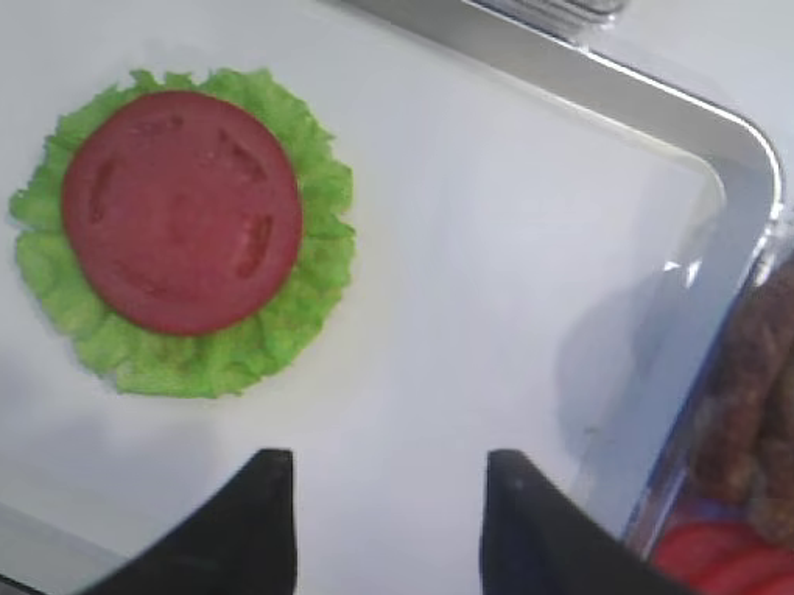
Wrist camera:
Question: Pushing it away from the image centre, which direction does the lettuce go: left or right?
Answer: Left.

Question: To slide the lettuce away from the centre of the photo, which side of it should you push on, right or left?
Answer: Right.

